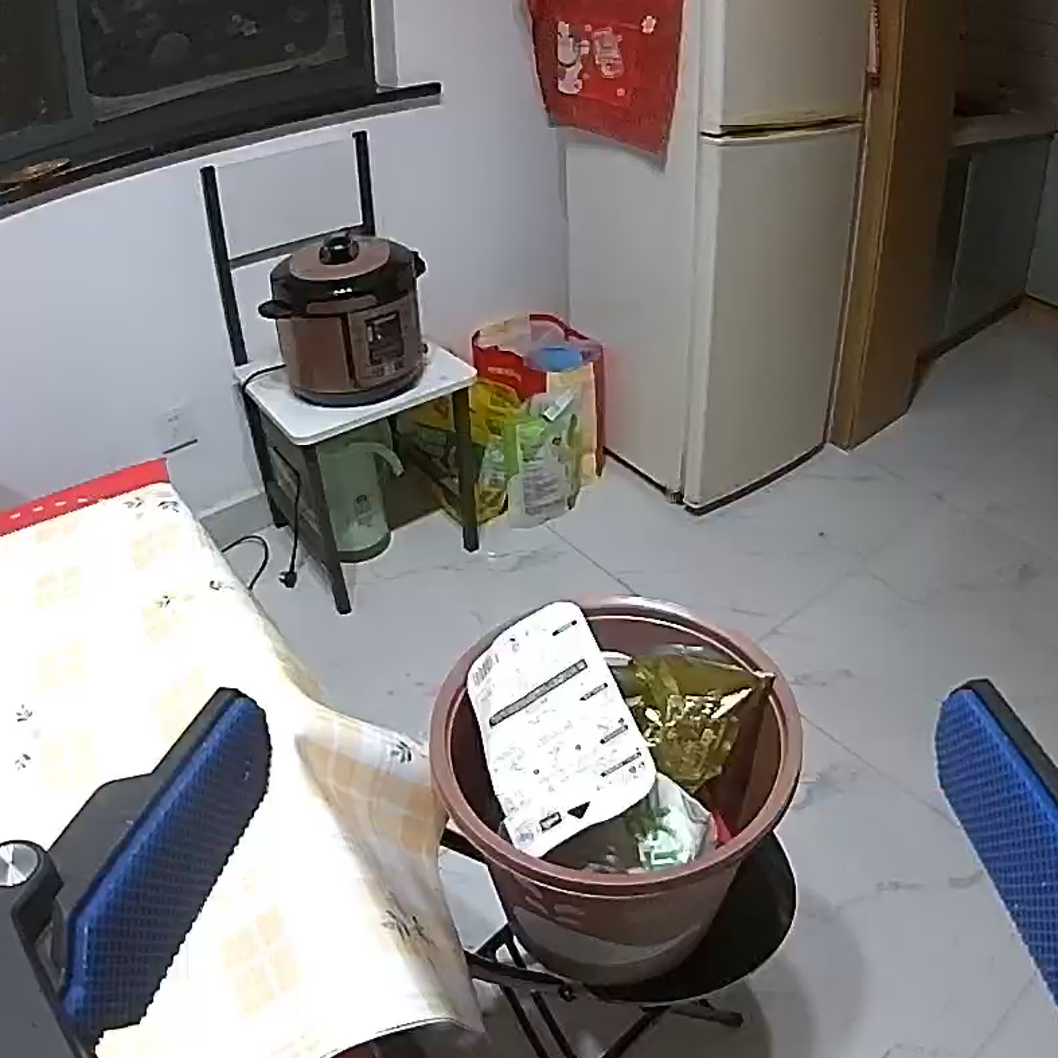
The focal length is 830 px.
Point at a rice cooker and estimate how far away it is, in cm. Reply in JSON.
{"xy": [347, 320], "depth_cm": 136.1}
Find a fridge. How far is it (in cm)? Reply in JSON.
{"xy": [737, 166], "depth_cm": 147.3}
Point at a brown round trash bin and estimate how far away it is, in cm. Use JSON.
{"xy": [602, 905], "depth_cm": 48.4}
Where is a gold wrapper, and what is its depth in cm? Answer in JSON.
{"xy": [690, 717], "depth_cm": 55.8}
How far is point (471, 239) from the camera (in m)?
1.904
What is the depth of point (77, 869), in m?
0.064
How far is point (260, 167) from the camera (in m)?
1.497
